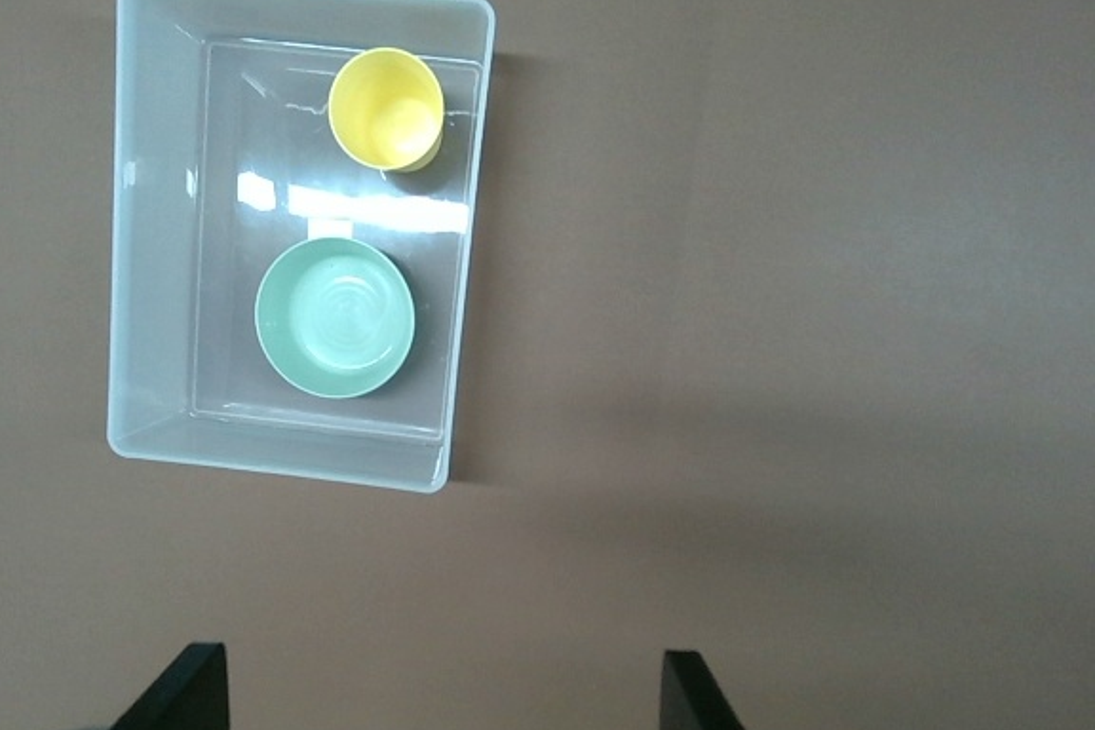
What does the mint-green bowl measure across?
(a) 49.0 cm
(b) 24.5 cm
(c) 12.3 cm
(d) 97.7 cm
Answer: (c)
Tell me the distance from the viewpoint to the yellow cup.
(a) 81.3 cm
(b) 56.0 cm
Answer: (b)
Quick check: how far is the yellow cup at (386, 109) from the mint-green bowl at (337, 320)?
(a) 7.7 cm
(b) 24.5 cm
(c) 16.6 cm
(d) 11.3 cm
Answer: (c)
